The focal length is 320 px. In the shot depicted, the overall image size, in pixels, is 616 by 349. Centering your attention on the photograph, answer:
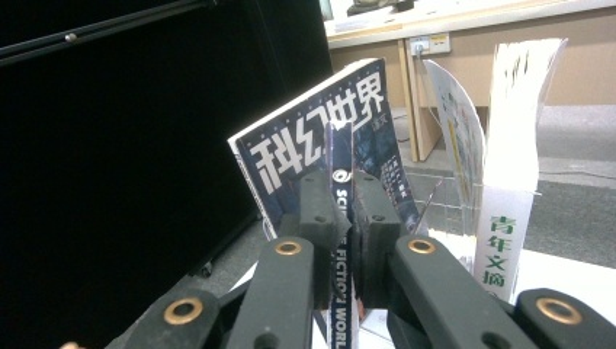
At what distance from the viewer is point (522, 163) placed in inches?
4.85

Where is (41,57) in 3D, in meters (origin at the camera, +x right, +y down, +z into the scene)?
(-0.730, -0.326, 0.860)

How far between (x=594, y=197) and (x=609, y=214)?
0.108m

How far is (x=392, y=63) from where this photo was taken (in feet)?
5.013

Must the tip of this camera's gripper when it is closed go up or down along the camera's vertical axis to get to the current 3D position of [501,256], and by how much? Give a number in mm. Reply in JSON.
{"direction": "down", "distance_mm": 26}

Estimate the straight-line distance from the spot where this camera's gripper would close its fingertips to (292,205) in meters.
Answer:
0.160

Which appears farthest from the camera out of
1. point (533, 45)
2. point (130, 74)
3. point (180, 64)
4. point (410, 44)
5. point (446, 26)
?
point (410, 44)

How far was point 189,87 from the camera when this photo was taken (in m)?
1.201

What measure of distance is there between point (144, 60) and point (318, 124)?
1024mm

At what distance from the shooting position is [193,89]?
1.215 m

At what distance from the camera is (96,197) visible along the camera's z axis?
103.1 cm

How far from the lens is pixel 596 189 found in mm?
1276

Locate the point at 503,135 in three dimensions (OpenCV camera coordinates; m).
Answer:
(0.088, -0.018, 0.141)

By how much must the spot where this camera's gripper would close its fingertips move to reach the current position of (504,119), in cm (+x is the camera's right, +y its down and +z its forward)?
(8.7, -3.5, 3.9)

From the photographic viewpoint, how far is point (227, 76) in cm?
131.3

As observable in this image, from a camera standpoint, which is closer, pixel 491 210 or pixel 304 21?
pixel 491 210

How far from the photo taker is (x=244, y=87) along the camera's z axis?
1385 mm

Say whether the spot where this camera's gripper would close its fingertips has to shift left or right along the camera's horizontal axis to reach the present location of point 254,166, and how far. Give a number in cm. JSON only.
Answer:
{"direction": "left", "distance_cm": 4.8}

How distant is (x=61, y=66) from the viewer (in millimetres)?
896

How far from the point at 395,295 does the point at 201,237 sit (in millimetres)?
1430

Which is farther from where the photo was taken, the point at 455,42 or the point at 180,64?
the point at 455,42

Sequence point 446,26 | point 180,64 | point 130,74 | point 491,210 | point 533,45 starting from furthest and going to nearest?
1. point 446,26
2. point 180,64
3. point 130,74
4. point 533,45
5. point 491,210

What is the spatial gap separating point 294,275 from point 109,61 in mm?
1172

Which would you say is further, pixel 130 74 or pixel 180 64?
pixel 180 64

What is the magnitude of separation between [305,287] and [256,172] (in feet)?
0.612

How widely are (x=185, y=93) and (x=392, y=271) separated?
126.1 centimetres

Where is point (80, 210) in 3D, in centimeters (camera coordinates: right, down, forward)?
(-72.6, 10.9, 100.4)
